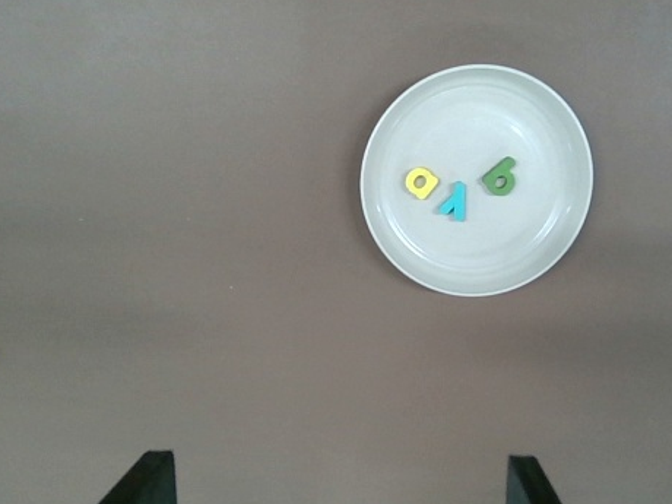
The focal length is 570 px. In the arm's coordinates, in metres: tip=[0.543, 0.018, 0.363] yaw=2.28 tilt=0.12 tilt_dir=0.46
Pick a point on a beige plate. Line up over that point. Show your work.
Beige plate: at (395, 222)
Where the gripper would land: (378, 239)
Offset right in the picture: about 0.015 m
Offset up in the picture: about 0.012 m
Picture right, in the arm's axes = (cos(yaw), sin(yaw)) = (cos(2.28), sin(2.28)) = (-0.651, 0.759)
Picture up, in the arm's axes = (-sin(yaw), cos(yaw)) = (-0.759, -0.651)
Move = offset right * picture right + offset up * picture up = 0.015 * (-0.651, 0.759) + 0.012 * (-0.759, -0.651) = (-0.019, 0.004) m
Target = tip + move = (0.543, 0.018) + (-0.019, 0.004) = (0.524, 0.022) m
Distance to move = sqrt((-0.019)^2 + 0.004^2) = 0.019 m
Lined up before moving (within 0.02 m)? 0.019 < 0.02, so yes
